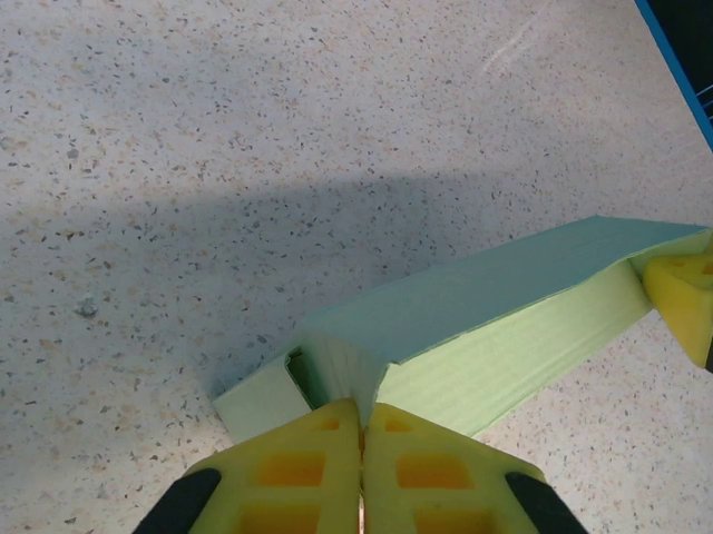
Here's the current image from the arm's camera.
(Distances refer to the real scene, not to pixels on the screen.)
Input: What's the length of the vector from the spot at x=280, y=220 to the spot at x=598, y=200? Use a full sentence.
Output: The spot at x=280, y=220 and the spot at x=598, y=200 sit about 11in from each other.
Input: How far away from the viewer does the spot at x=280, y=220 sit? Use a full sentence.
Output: The camera is separated from the spot at x=280, y=220 by 9in.
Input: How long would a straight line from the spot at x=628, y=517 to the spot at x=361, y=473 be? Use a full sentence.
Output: The real-world distance between the spot at x=628, y=517 and the spot at x=361, y=473 is approximately 11in.
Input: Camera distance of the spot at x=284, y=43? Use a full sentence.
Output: The spot at x=284, y=43 sits 11in from the camera.
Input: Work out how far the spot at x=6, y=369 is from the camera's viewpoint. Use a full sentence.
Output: The distance from the camera to the spot at x=6, y=369 is 6in.
